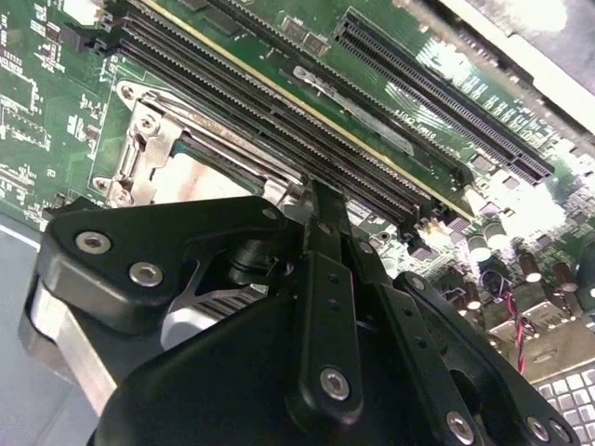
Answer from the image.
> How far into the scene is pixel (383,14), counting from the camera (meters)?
0.12m
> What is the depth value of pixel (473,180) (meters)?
0.14m
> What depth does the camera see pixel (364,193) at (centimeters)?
15cm
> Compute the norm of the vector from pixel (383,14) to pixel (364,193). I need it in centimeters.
7cm
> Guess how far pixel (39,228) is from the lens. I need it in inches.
8in
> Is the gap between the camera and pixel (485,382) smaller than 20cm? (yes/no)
yes
